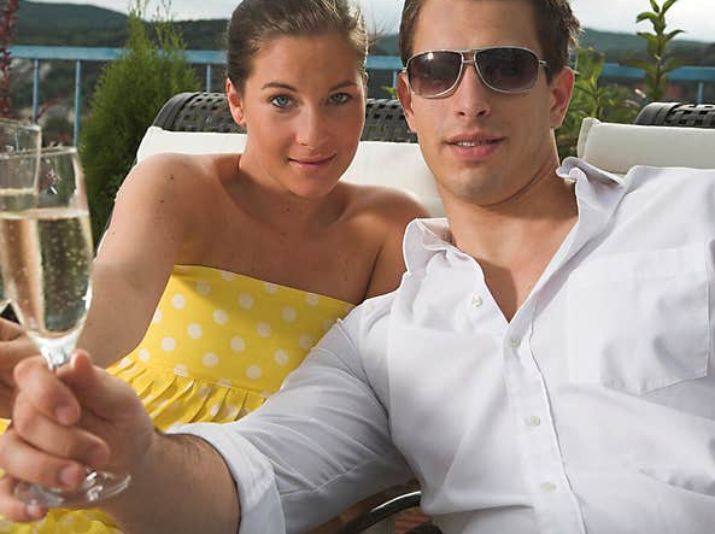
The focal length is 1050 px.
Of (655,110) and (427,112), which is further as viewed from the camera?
(655,110)

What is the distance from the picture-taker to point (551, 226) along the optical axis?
1957 millimetres

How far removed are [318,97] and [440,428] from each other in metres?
0.75

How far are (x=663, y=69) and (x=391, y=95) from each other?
1.11m

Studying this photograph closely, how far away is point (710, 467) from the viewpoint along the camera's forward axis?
1.62 metres

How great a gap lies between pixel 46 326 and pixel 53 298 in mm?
29

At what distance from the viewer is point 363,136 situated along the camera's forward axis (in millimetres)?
2848

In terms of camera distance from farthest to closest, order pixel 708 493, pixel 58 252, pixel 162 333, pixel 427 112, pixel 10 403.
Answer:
pixel 162 333 > pixel 427 112 > pixel 708 493 > pixel 10 403 > pixel 58 252

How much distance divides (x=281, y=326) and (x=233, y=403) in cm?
19

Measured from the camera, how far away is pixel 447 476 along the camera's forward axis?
1.80m

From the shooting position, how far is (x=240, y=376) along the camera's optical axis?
229 cm

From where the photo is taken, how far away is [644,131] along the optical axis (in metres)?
2.49

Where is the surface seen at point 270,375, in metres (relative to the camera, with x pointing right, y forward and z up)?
(-0.19, 2.27, -0.23)

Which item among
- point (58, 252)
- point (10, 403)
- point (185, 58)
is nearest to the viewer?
point (58, 252)

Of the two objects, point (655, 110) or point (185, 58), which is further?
point (185, 58)

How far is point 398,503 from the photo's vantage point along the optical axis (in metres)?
1.93

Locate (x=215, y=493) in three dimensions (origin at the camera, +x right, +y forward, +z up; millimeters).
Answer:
(-197, 1466, -314)

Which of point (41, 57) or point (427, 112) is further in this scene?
point (41, 57)

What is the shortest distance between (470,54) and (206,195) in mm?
694

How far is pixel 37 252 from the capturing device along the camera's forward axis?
1026 millimetres

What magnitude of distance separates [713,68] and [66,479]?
4609 mm

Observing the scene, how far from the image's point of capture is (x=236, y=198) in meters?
2.38

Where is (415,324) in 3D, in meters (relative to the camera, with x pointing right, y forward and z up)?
(0.11, 1.92, -0.10)
